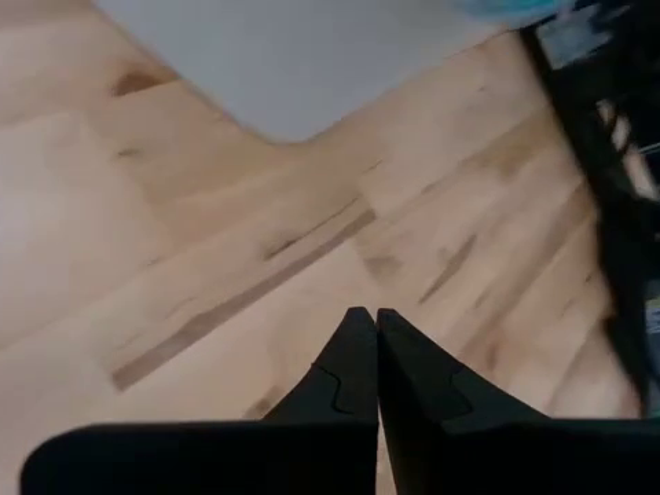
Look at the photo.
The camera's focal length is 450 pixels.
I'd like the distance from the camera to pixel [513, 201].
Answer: 16.7 in
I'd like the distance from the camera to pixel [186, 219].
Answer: 9.5 in
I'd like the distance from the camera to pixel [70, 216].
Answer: 8.3 in
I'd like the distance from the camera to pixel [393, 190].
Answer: 13.2 in
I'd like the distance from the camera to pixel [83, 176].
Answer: 8.6 in
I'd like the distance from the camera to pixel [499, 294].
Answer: 15.0 in
